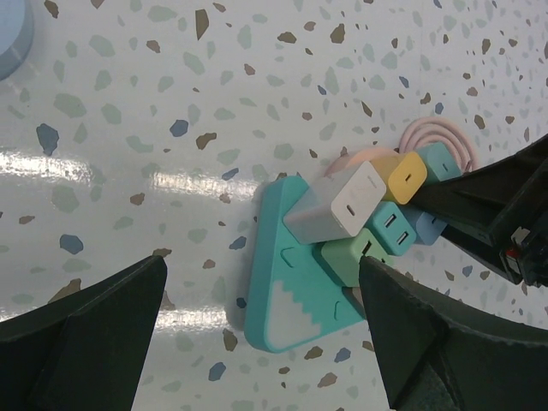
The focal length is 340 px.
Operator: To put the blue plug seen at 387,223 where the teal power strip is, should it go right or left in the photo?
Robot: left
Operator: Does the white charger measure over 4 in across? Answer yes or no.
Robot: no
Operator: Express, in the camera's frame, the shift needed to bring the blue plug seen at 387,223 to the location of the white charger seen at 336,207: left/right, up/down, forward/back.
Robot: left 1.7 in, up 0.4 in and back 1.3 in
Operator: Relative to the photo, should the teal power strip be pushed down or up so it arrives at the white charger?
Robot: up
